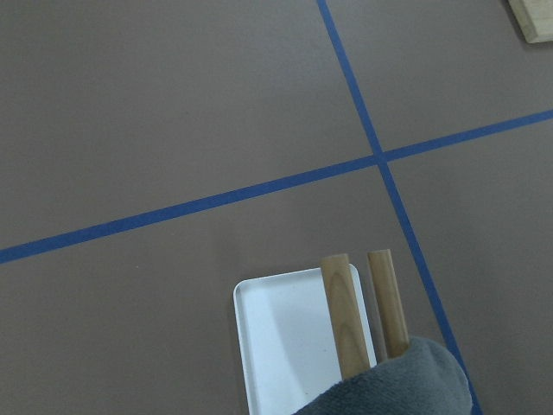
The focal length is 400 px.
(1) Please tell me the depth of the cloth located at (388, 384) as seen from the camera.
[A] 4.7 cm [B] 9.1 cm [C] 17.8 cm
Solution: [C] 17.8 cm
(2) What is the depth value of the spot at (439, 57)?
[A] 27.0 cm [B] 42.5 cm
Solution: [B] 42.5 cm
(3) Based on this photo, what's the distance between the cloth located at (388, 384) and the spot at (262, 52)?
[A] 50.9 cm [B] 84.7 cm [C] 30.6 cm [D] 18.4 cm
Solution: [C] 30.6 cm
(4) How far does the spot at (318, 233) lie from the point of view of this shot?
[A] 34.6 cm [B] 55.4 cm
Solution: [A] 34.6 cm
(5) Camera distance of the spot at (262, 52)?
[A] 77.7 cm [B] 54.0 cm [C] 37.6 cm
Solution: [C] 37.6 cm
